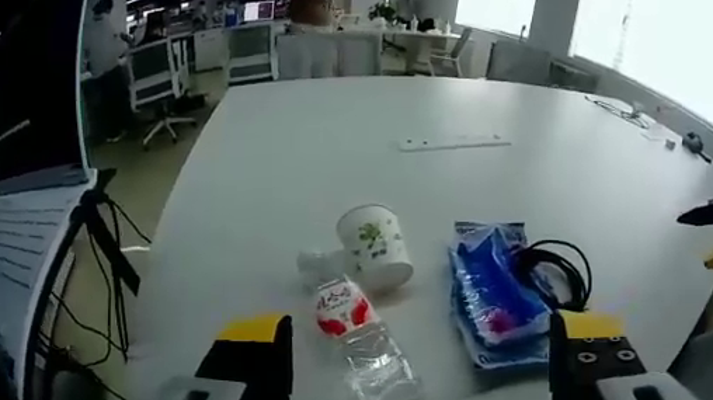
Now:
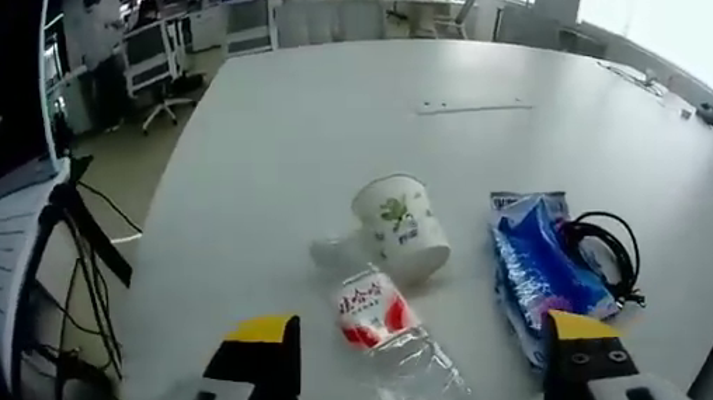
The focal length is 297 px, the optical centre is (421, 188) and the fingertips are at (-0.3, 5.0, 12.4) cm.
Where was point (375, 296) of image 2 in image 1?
[346, 298]
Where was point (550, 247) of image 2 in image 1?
[501, 270]
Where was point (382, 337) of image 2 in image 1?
[348, 328]
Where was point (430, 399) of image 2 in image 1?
[385, 384]
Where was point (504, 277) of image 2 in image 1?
[458, 292]
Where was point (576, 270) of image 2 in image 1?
[521, 290]
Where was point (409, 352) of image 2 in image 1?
[368, 343]
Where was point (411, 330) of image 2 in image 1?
[372, 325]
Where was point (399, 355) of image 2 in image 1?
[360, 344]
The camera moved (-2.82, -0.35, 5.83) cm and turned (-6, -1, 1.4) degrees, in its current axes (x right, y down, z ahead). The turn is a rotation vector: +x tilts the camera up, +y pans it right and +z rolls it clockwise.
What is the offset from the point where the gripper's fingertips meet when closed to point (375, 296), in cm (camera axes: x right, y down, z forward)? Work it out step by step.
Same point in image 1: (346, 298)
Lens distortion: too large to triangulate
Depth by eye ~ 18.7 cm
Right of the camera ~ -3.1 cm
Down from the camera ~ 7.2 cm
Offset = (right, down, depth) - fingertips = (-3.1, 7.2, 18.7) - (-0.3, 5.0, 12.4) = (-2.8, 2.2, 6.3) cm
Would closing now pinch that exact spot? no
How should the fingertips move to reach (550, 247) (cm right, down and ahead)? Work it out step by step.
Same point in image 1: (501, 270)
Lens distortion: too large to triangulate
Depth by eye ~ 25.1 cm
Right of the camera ~ 11.9 cm
Down from the camera ~ 5.4 cm
Offset = (right, down, depth) - fingertips = (11.9, 5.4, 25.1) - (-0.3, 5.0, 12.4) = (12.2, 0.4, 12.7) cm
Would closing now pinch that exact spot? no
